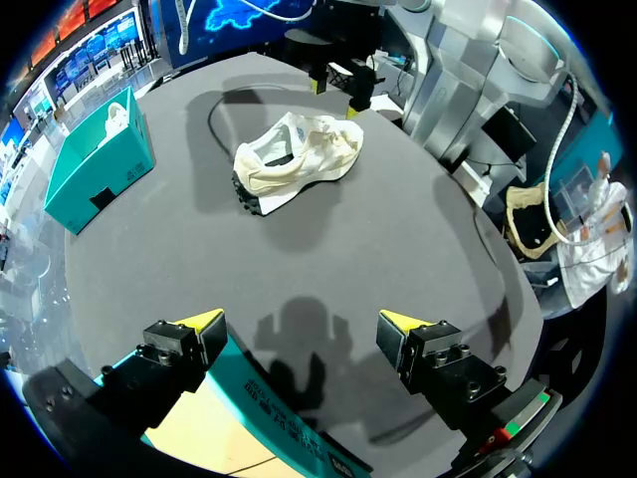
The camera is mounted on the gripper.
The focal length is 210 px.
The z-distance from the camera to the spot at x=332, y=121 is 14 inches.
The spot at x=481, y=173 sits deeper in the scene than the spot at x=356, y=258, by 20 inches.
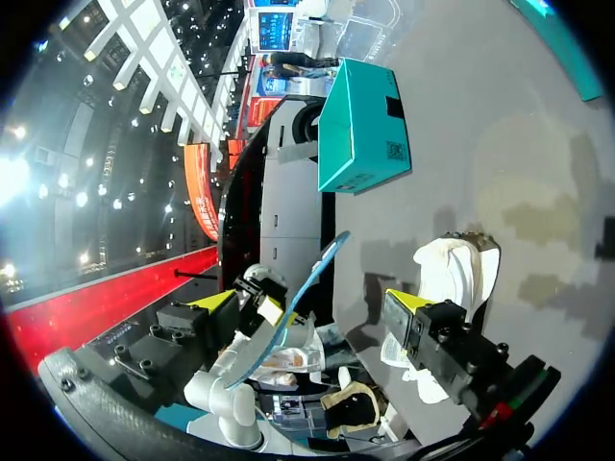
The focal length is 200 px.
The z-distance from the camera to the spot at x=468, y=286 is 7 inches.
The spot at x=150, y=163 sits deeper in the scene than the spot at x=460, y=223, by 159 inches.
